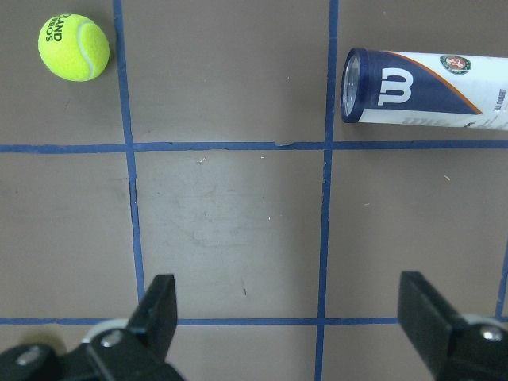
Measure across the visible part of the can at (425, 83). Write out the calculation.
Real size: about 6.7 cm
Opposite edges: (423, 124), (427, 53)
Size in pixels = sqrt((427 - 423)^2 + (124 - 53)^2) = 71 px
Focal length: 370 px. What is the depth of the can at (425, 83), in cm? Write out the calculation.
Depth = focal length * real size / size in pixels = 370 * 6.7 / 71 = 34.9 cm
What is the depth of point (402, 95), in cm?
35.2
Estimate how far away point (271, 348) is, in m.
0.507
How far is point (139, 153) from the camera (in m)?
0.442
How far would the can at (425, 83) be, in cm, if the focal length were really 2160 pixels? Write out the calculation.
Depth = focal length * real size / size in pixels = 2160 * 6.7 / 71 = 203.8 cm
